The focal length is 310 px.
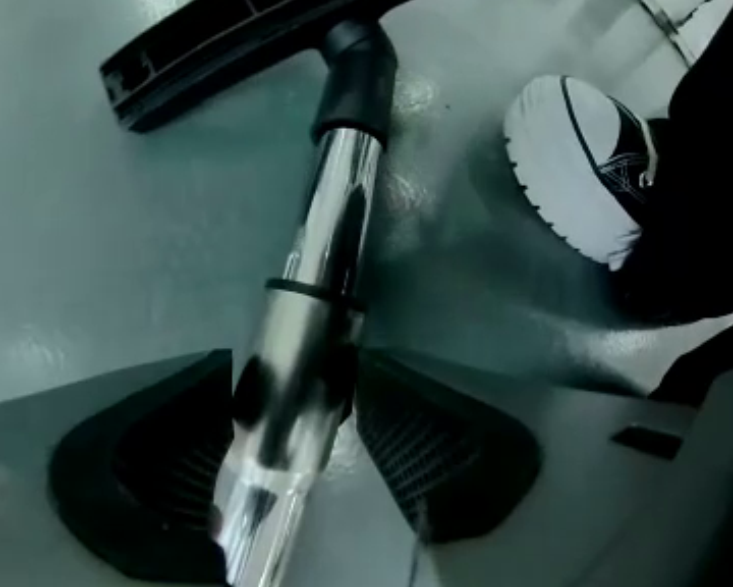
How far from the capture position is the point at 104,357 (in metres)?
0.117

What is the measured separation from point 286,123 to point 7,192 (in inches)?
6.88

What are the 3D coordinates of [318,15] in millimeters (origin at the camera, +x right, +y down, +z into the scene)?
(-17, -133, 109)

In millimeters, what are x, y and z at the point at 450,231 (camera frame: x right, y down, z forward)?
(51, -35, 185)

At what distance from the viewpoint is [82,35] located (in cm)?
10.2

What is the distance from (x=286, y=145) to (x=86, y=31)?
177mm

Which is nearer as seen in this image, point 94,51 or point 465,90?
point 94,51

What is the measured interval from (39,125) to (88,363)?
145 mm

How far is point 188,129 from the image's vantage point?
13.0cm

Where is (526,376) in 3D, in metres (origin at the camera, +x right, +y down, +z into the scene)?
(0.103, 0.056, 0.203)

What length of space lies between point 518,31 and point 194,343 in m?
0.349

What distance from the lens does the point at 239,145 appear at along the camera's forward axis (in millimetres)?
140

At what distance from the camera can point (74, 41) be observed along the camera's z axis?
10.0 cm

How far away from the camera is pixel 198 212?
0.131 meters

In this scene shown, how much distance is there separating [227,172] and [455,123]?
153mm

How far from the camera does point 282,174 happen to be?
0.485 ft

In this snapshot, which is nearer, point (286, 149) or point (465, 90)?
point (286, 149)

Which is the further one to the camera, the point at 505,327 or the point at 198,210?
the point at 505,327

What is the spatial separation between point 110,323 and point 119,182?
72 millimetres

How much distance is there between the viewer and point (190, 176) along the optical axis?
0.130 meters

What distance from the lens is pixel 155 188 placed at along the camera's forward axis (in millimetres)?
123
